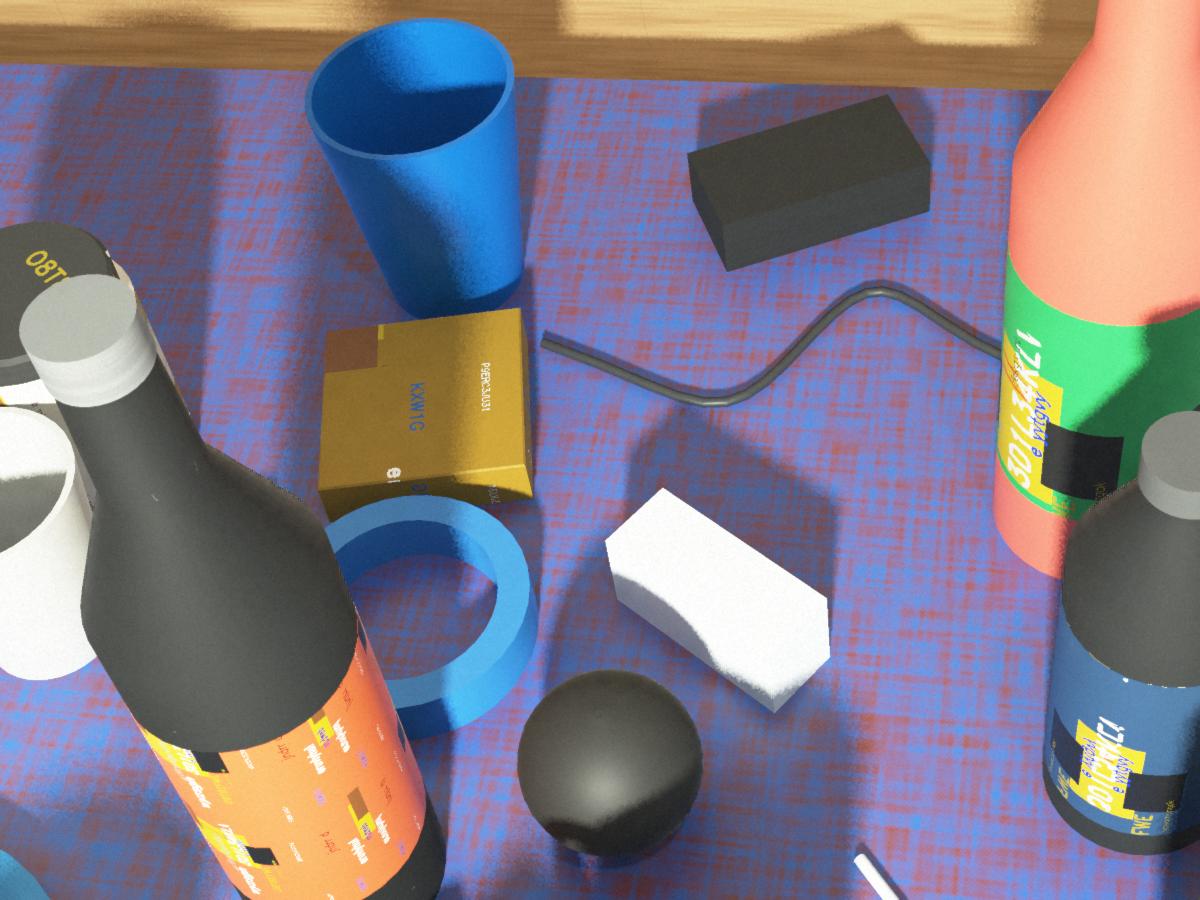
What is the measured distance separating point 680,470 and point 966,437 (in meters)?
0.120

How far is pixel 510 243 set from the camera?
0.864 m

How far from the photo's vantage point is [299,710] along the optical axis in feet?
1.887

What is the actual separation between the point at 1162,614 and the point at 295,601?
0.841ft

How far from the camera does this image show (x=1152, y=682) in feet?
1.954

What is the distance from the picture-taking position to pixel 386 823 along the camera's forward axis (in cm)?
64.7

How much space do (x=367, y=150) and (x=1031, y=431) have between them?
33.5 centimetres

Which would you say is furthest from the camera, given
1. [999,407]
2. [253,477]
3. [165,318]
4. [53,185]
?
[53,185]

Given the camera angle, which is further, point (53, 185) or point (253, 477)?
point (53, 185)

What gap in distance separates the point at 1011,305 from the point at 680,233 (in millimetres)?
256

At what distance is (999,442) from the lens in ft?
2.430

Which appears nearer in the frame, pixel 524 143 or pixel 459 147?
pixel 459 147

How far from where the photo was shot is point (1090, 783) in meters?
0.659

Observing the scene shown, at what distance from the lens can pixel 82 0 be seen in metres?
1.099

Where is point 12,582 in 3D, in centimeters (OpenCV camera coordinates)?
(-22.0, 5.0, 72.3)

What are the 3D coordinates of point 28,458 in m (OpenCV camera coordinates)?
(-0.228, 0.003, 0.772)

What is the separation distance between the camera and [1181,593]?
57.3 centimetres
